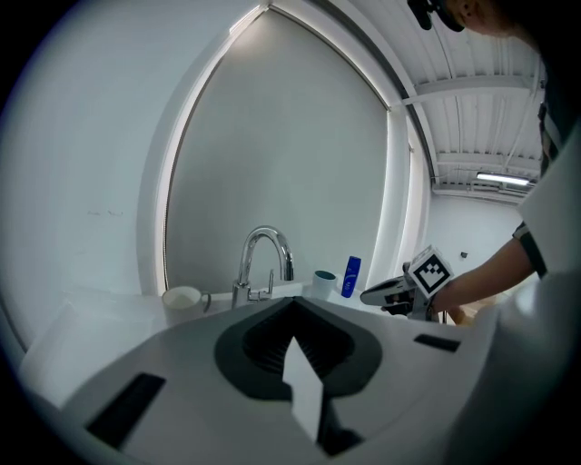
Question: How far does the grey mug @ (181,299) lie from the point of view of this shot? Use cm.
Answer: 21.4

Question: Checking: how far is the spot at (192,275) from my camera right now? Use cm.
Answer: 39.5

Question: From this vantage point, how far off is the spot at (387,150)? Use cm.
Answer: 108.7

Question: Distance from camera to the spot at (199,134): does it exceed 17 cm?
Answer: yes

